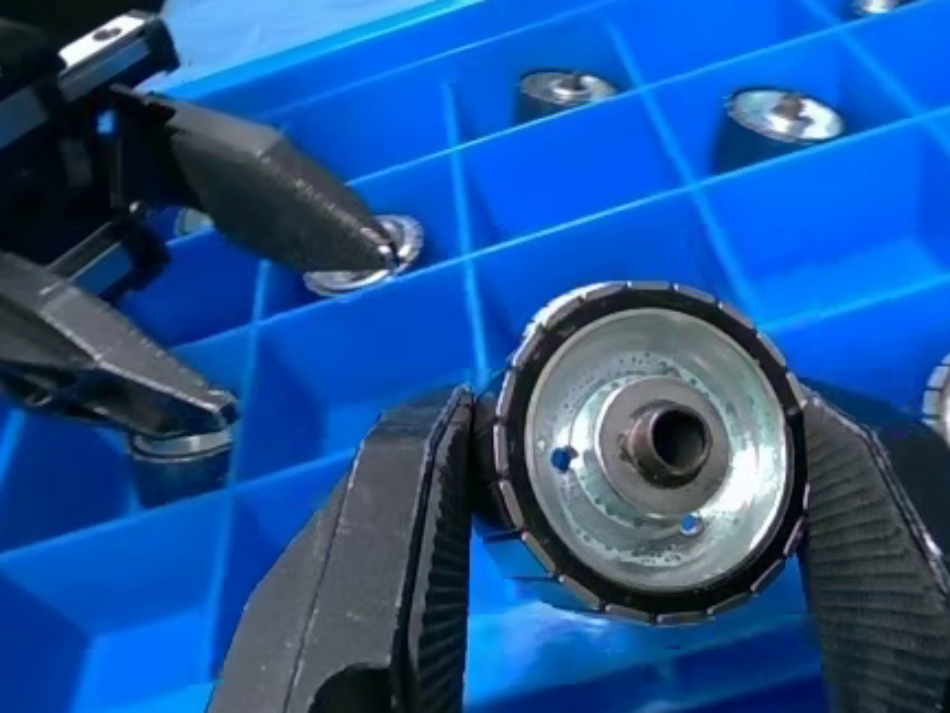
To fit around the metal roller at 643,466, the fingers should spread 4 centimetres.
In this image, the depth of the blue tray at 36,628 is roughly 18 centimetres.
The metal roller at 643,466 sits 10 centimetres from the camera.
